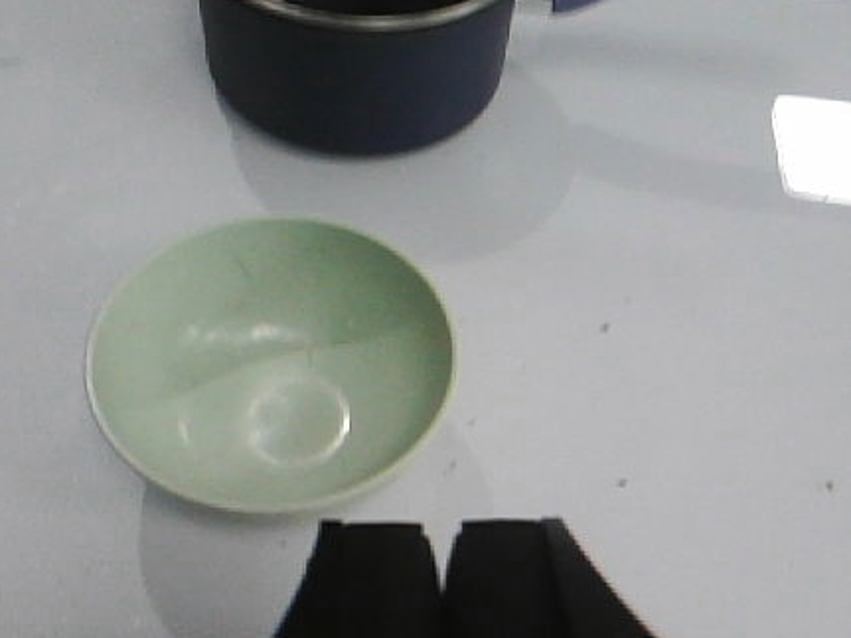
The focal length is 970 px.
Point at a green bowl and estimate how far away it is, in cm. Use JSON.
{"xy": [269, 364], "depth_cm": 42.4}
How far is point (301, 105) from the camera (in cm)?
47.0
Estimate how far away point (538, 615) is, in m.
0.100
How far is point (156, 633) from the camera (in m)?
0.353
